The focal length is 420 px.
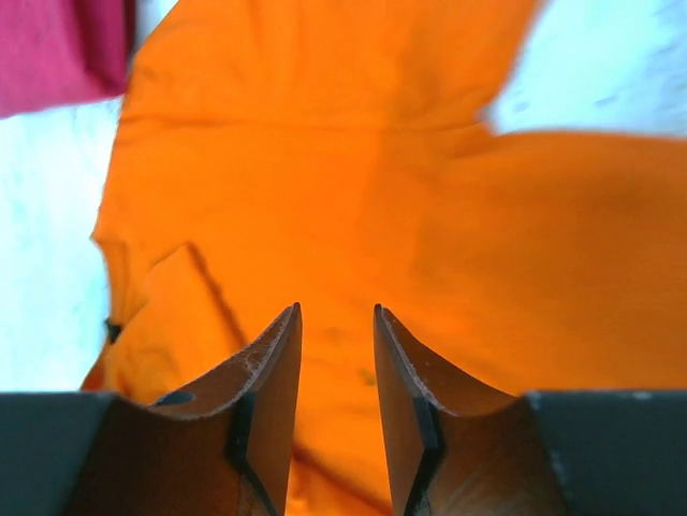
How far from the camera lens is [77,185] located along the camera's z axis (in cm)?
32.7

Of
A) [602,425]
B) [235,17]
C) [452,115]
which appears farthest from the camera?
[235,17]

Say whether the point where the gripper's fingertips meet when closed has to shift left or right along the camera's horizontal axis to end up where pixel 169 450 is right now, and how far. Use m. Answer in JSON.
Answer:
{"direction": "left", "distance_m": 0.018}

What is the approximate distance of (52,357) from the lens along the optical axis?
0.405m

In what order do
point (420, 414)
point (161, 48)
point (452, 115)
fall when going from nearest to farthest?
point (420, 414) → point (452, 115) → point (161, 48)

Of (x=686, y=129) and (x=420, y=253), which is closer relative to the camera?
(x=686, y=129)

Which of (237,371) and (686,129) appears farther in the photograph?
(686,129)

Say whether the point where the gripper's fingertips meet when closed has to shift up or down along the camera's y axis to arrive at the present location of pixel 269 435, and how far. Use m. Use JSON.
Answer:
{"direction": "down", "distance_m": 0.018}

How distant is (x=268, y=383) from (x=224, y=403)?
0.87 inches

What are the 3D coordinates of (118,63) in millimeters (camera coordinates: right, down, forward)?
(-136, -118, 252)

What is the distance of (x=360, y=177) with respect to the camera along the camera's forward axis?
7.72 inches

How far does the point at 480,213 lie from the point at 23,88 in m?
0.306

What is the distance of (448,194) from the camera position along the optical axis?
0.171 m

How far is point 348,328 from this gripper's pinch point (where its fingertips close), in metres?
0.065

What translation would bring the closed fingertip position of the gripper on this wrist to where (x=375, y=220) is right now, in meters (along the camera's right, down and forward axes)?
(0.017, -0.038, 0.045)

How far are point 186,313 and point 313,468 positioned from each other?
125 millimetres

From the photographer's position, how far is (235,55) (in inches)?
8.45

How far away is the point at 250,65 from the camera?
0.212 meters

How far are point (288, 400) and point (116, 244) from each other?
241 mm

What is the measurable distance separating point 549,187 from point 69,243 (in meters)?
0.363

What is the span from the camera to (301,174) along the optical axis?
212 millimetres

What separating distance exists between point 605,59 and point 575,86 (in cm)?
1.1

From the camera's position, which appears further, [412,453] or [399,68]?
[399,68]

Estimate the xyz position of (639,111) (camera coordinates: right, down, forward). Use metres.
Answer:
(0.099, -0.049, 0.138)

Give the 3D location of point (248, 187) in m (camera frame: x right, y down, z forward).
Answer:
(-0.051, -0.039, 0.230)

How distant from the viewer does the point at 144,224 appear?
28.0cm

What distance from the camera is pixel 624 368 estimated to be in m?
0.150
